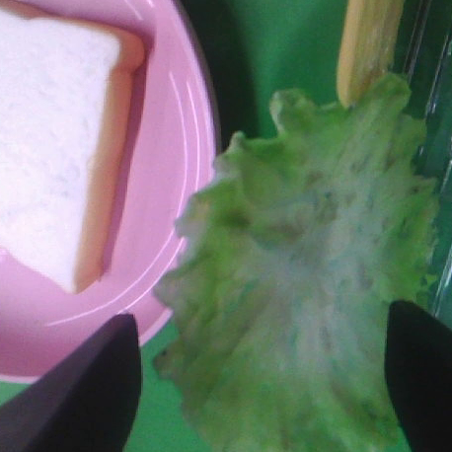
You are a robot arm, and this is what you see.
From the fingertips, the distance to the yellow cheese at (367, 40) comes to 79 mm.
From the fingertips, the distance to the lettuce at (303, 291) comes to 28 mm.
